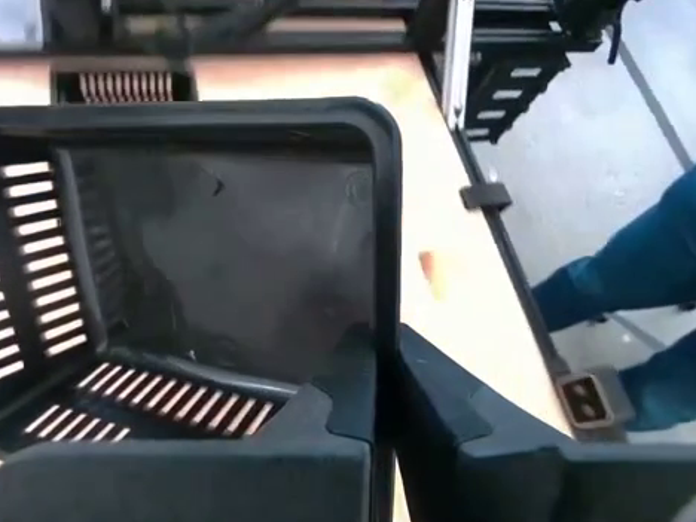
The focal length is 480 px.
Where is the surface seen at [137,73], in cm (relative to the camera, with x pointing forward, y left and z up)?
(42.2, 18.7, 16.6)

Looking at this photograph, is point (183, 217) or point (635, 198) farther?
point (635, 198)

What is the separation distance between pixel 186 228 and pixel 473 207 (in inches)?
15.85

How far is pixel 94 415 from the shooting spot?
0.541 ft

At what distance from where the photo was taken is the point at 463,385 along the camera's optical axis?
75 mm

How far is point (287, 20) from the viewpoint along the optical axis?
0.549m

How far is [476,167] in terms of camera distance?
1.791ft

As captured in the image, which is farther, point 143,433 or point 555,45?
point 555,45

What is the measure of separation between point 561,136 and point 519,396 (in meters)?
1.408

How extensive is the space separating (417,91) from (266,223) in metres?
0.467

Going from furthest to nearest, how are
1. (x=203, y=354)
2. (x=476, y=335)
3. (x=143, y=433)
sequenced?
(x=476, y=335)
(x=203, y=354)
(x=143, y=433)

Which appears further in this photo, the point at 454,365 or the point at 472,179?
the point at 472,179

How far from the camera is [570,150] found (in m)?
1.605

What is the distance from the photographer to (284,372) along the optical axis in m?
0.170

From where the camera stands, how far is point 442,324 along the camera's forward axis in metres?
0.453

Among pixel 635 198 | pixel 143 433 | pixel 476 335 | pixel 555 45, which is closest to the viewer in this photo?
pixel 143 433

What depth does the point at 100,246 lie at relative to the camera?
7.10 inches

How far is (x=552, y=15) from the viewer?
26.25 inches

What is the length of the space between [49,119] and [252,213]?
0.062m

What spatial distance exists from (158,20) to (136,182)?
15.95 inches

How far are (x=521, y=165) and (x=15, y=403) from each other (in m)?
1.539

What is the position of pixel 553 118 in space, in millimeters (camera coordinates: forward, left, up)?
(1651, -700, 485)

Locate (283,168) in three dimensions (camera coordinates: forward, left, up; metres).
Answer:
(0.148, 0.020, 0.028)
